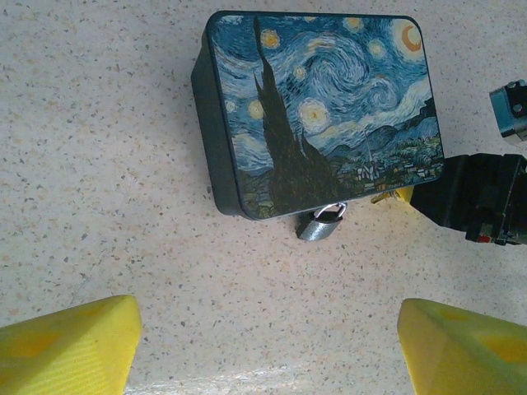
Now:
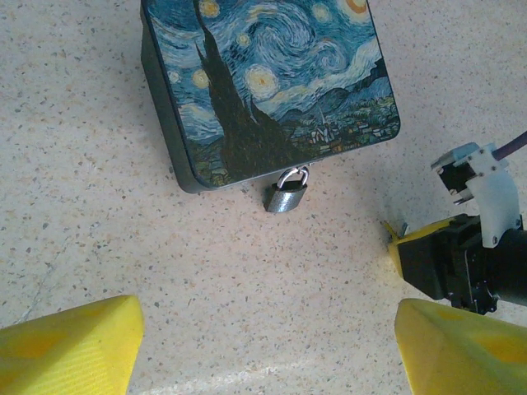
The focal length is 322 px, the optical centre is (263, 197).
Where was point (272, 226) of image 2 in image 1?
[302, 253]
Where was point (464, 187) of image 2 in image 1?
moved
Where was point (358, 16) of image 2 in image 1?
[412, 53]
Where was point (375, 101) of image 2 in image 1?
[422, 141]
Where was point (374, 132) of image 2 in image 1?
[418, 172]
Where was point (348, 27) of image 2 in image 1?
[402, 65]
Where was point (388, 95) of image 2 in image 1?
[435, 135]
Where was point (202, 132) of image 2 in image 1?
[253, 163]
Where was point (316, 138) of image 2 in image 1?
[362, 175]
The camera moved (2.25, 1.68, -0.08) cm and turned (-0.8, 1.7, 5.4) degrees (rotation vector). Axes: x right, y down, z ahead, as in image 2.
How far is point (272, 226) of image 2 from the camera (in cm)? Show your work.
Same point in image 1: (302, 253)
Lens distortion: small
With the camera's turn undone = (302, 253) rotated by (0.8, -1.7, -5.4) degrees = (297, 245)
Shift in x = 297 - 272 = 25 px
Pixels from centre = 297 - 263 = 34 px
Depth = (focal length · move right - pixels from centre · move ahead) / shift = (322 · 2.25 - 34 · (-0.08)) / 25 = (724.5 - (-2.72)) / 25 = 727.22 / 25 = 29.1 cm
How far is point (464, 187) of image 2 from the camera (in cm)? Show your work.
Same point in image 1: it moved, so can't triangulate
Depth ≈ 24.4 cm
